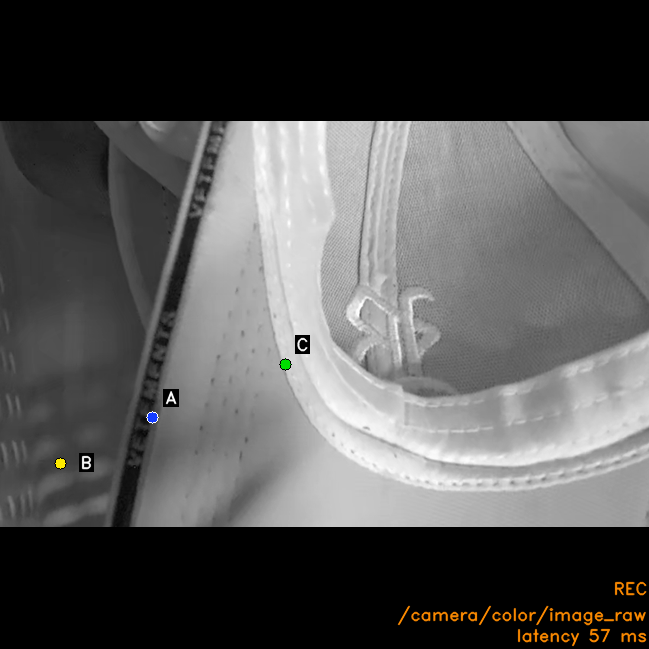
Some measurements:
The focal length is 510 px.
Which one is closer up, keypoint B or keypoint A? Keypoint A, by the look of it.
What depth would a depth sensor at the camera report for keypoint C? That's 0.113 metres.
